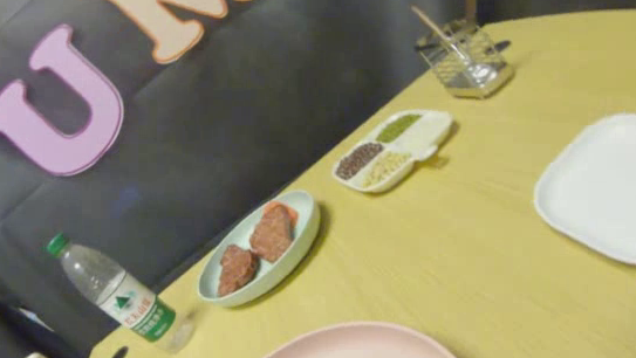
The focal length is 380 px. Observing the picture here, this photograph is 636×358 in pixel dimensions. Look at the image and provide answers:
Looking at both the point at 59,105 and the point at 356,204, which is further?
the point at 59,105

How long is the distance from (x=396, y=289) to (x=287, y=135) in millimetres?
554

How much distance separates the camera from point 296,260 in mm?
430

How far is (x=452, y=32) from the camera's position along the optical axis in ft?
1.674

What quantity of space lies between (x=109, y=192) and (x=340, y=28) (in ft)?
2.106

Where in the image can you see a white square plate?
(635, 188)

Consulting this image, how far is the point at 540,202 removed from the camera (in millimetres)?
257

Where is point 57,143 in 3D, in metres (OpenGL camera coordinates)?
(-0.561, 0.109, -0.701)

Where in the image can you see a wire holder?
(464, 60)

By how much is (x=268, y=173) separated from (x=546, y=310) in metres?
0.674

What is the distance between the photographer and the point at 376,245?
383 millimetres

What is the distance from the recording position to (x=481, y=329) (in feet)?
0.709

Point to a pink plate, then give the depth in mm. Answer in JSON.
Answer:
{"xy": [328, 350], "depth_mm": 259}

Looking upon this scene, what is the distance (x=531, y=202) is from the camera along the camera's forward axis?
0.284m

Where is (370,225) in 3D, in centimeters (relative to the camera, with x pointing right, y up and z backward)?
(5.9, -5.8, -42.3)

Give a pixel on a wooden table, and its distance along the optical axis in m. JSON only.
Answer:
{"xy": [527, 303], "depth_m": 0.208}

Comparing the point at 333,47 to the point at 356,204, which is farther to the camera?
the point at 333,47

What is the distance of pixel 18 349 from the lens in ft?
1.987

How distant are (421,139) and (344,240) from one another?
183 mm

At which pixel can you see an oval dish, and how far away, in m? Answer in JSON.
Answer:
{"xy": [260, 247], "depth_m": 0.505}

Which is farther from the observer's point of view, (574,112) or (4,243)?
(4,243)

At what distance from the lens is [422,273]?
30.3 centimetres

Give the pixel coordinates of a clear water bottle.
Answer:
(111, 289)
